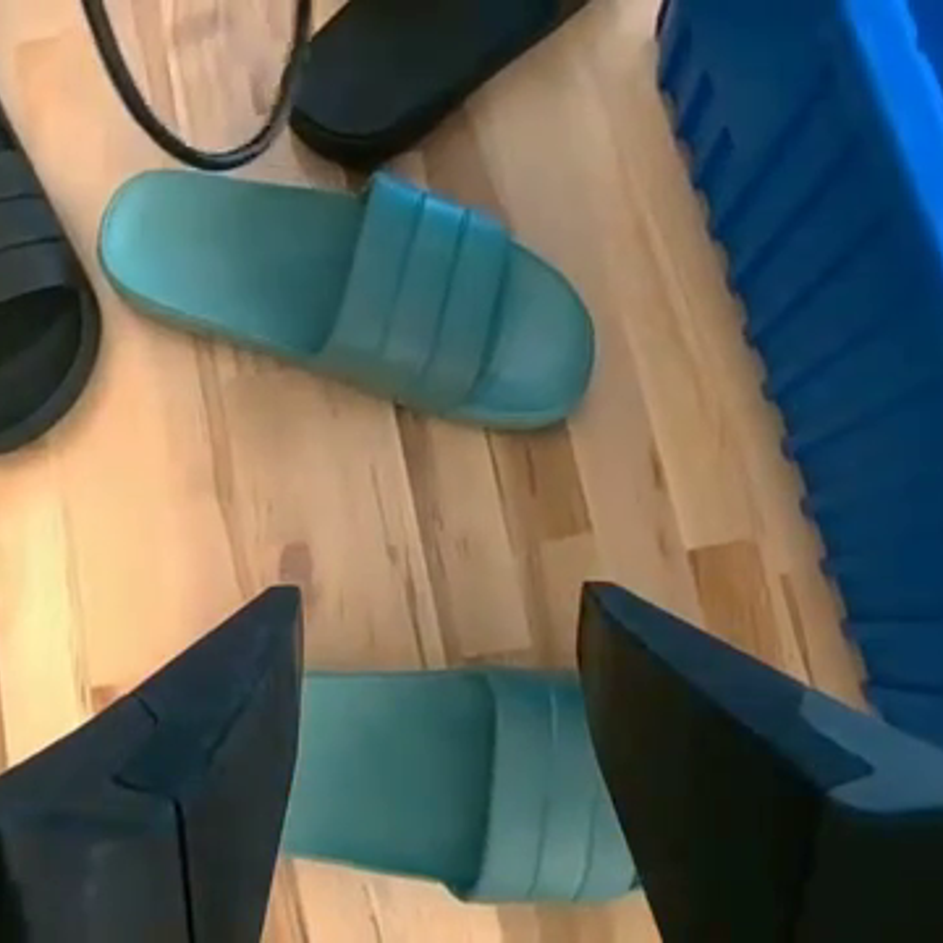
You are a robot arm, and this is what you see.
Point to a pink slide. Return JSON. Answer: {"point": null}
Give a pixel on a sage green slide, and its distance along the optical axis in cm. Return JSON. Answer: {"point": [430, 771], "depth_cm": 39.0}
